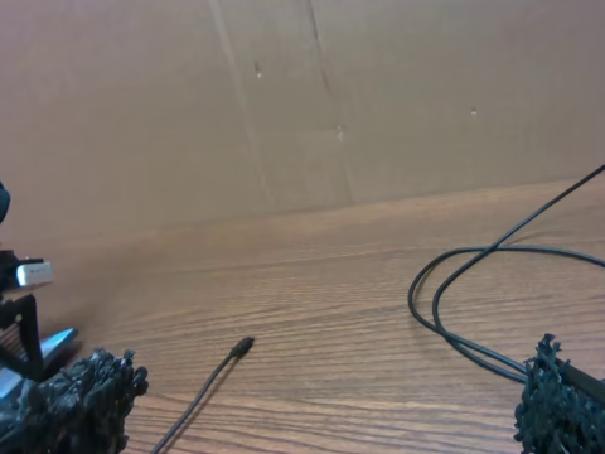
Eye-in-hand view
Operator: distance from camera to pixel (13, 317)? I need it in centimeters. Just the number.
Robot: 40.5
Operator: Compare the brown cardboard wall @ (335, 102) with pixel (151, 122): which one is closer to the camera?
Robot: brown cardboard wall @ (335, 102)
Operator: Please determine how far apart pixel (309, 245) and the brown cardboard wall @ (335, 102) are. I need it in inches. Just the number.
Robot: 8.3
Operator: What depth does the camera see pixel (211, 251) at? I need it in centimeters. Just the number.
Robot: 63.6
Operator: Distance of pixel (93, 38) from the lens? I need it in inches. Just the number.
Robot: 26.3
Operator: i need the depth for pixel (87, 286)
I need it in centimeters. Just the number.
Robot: 64.2
